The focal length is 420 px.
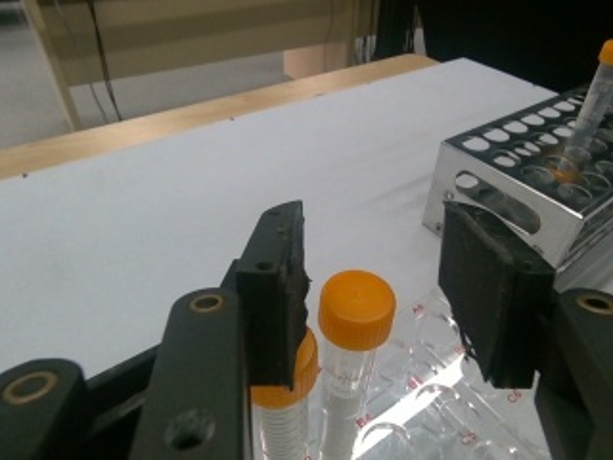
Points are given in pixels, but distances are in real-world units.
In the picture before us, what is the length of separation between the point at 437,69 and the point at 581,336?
1.964ft

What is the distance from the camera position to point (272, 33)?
1612 mm

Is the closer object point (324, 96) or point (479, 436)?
point (479, 436)

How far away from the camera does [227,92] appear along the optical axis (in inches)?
84.43

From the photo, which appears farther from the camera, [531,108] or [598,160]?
[531,108]

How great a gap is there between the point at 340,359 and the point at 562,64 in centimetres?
127.4

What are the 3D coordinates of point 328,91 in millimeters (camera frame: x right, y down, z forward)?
(31, -189, 562)

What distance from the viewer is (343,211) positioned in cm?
33.4

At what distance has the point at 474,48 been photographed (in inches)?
51.97

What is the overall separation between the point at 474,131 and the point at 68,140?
0.409 m

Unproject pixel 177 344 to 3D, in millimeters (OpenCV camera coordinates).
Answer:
(-19, 17, 63)

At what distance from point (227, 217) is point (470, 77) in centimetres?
42.6

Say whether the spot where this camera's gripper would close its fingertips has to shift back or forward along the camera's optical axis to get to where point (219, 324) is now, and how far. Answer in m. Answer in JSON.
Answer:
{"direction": "back", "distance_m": 0.045}

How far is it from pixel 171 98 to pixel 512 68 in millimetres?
1560

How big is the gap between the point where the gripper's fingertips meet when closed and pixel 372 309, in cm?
1.5

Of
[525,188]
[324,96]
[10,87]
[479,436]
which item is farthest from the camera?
[10,87]

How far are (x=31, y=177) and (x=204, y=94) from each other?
188.6 cm

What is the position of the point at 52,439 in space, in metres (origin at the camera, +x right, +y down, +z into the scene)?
(-0.030, 0.025, 0.050)

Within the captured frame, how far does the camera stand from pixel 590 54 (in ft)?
3.290

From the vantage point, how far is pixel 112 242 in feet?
1.002

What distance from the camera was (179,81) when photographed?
2.263m

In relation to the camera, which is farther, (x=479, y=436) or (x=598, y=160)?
(x=598, y=160)

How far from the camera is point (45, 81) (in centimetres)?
231.8

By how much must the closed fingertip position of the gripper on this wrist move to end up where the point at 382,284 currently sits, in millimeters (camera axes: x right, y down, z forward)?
(4, 9, 2)

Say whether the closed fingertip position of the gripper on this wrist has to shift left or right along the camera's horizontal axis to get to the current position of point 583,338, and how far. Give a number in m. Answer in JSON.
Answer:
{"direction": "right", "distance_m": 0.023}

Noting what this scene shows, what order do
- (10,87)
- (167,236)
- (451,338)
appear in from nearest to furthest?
(451,338) < (167,236) < (10,87)

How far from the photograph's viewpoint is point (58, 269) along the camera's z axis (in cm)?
28.5
